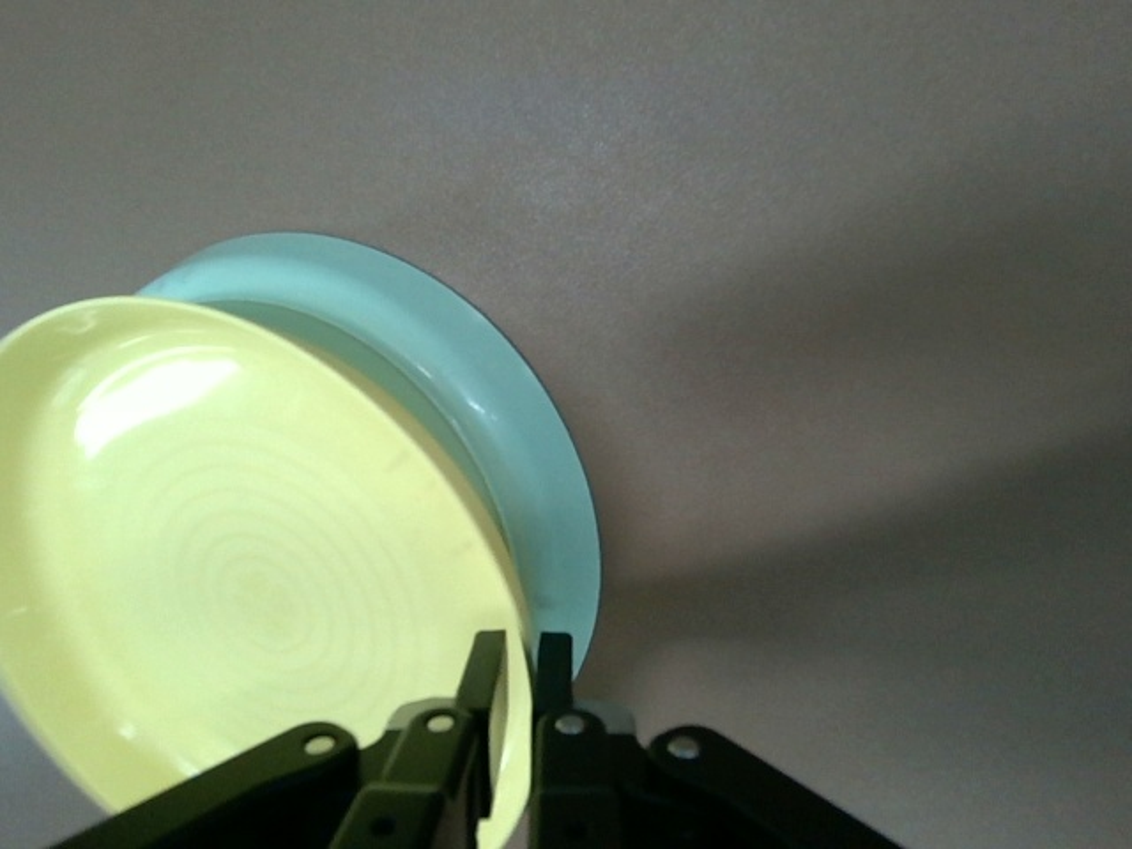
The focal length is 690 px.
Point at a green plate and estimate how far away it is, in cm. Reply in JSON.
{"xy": [513, 444], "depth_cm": 18.1}
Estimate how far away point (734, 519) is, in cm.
17.0
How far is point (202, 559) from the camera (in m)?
0.207
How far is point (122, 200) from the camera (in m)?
0.203
